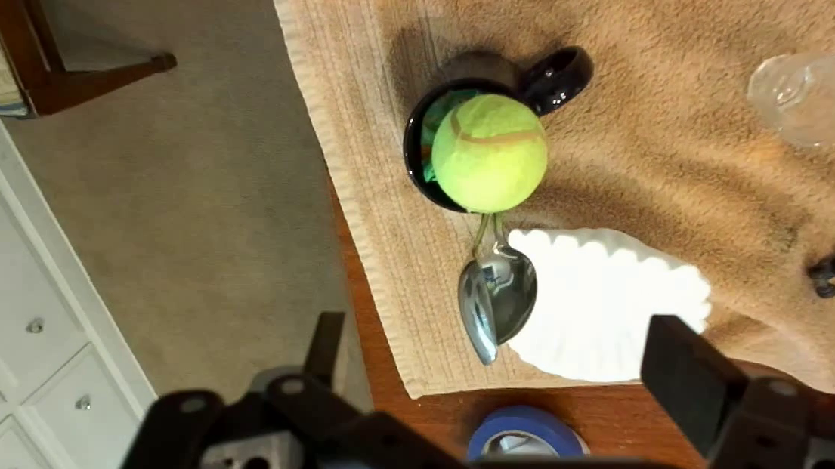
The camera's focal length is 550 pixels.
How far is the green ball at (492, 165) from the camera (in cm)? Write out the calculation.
True span ≈ 6.1 cm
Edges: (476, 97), (503, 210)
Span in the image = sqrt((503 - 476)^2 + (210 - 97)^2) = 116 px
Distance = focal length * true span / span in the image = 550 * 6.1 / 116 = 28.9 cm
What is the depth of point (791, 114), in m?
0.364
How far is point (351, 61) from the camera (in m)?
0.403
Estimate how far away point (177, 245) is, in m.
1.503
